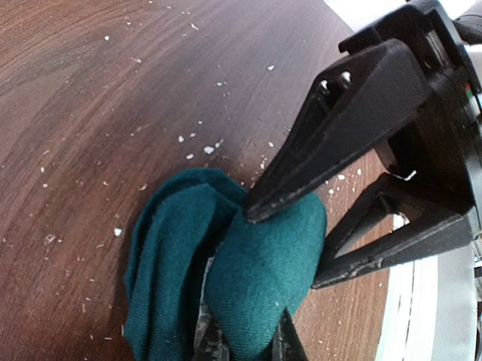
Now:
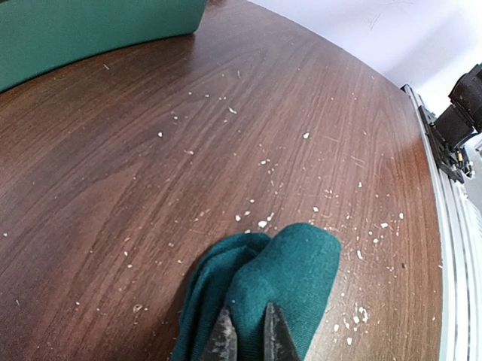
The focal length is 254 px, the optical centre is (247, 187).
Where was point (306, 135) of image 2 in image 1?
[270, 67]
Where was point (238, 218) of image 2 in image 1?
[181, 139]
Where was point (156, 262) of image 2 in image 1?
[76, 181]
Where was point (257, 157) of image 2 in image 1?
[213, 77]
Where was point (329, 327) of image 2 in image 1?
hidden
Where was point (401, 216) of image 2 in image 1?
[358, 172]
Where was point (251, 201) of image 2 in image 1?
[200, 122]
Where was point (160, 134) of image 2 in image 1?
[106, 37]
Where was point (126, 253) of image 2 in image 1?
[42, 169]
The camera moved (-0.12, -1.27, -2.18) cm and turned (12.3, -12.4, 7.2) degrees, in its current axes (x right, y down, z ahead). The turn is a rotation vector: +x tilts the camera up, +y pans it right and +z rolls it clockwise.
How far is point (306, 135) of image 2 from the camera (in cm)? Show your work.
In image 1: (270, 67)
Lens distortion: too large to triangulate
Depth ~ 21.6 cm
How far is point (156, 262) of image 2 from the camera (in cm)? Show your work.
In image 1: (76, 181)
Lens distortion: too large to triangulate
Depth ~ 11.8 cm
